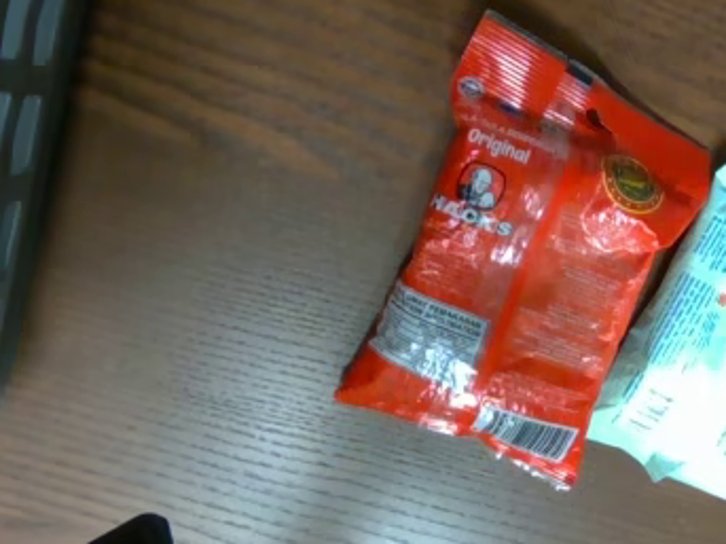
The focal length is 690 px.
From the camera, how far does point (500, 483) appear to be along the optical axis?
0.31 meters

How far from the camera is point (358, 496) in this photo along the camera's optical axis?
1.042 feet

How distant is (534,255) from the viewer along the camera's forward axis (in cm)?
26.0

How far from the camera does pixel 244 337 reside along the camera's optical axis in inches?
12.14

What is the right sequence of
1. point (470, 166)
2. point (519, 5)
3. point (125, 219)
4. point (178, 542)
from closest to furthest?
point (470, 166)
point (519, 5)
point (125, 219)
point (178, 542)

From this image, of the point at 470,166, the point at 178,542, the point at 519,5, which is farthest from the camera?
the point at 178,542

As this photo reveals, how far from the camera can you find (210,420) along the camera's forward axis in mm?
316

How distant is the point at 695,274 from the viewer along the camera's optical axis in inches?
10.48

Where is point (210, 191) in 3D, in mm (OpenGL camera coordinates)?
(-61, 33, -298)

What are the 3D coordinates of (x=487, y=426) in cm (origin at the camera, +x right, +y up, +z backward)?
(5.1, -6.3, -27.4)

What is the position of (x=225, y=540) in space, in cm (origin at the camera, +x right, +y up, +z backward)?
(-6.3, -12.5, -32.6)

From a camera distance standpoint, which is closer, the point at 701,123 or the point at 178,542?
the point at 701,123

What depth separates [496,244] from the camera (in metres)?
0.26

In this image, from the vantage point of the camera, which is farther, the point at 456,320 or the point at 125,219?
the point at 125,219

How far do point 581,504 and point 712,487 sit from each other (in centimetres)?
6.1

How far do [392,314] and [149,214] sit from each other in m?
0.11

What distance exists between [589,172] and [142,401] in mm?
214

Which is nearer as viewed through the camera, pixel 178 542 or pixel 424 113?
pixel 424 113

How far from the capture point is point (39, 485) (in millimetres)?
327

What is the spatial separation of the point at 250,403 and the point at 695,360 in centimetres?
19.3

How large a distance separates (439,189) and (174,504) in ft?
0.62

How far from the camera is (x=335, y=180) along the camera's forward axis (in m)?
0.29

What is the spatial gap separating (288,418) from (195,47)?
159 mm
